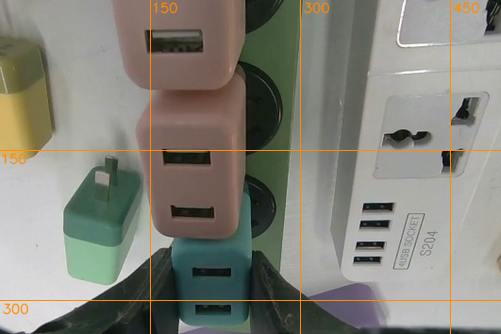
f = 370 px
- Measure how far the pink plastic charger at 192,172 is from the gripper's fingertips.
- 6.2 cm
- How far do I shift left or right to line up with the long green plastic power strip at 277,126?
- Right: 2.3 cm
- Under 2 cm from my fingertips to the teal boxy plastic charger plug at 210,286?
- No
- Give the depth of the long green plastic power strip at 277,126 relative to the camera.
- 13.2 cm
